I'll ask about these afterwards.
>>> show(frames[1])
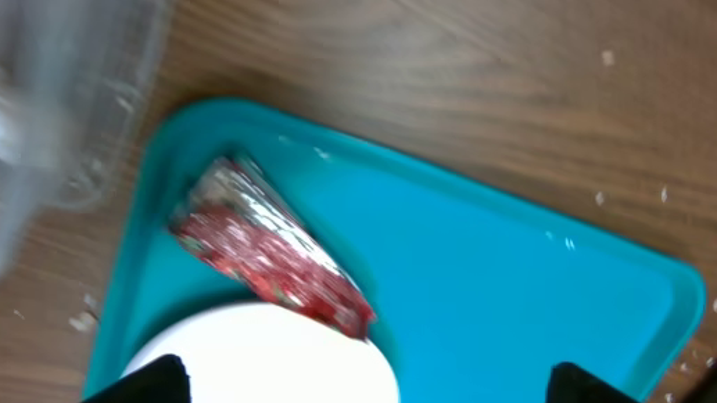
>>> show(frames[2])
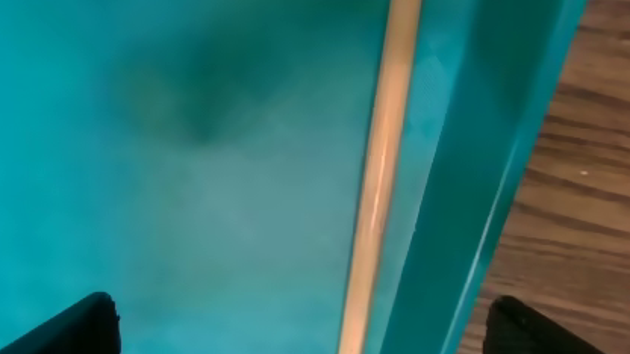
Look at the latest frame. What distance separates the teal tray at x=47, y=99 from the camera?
11.3 cm

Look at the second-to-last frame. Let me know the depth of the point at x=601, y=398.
7.3 cm

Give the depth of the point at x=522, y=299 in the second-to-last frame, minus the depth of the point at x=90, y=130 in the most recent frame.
20.8 cm

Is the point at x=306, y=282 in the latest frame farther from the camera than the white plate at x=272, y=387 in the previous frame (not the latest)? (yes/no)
no

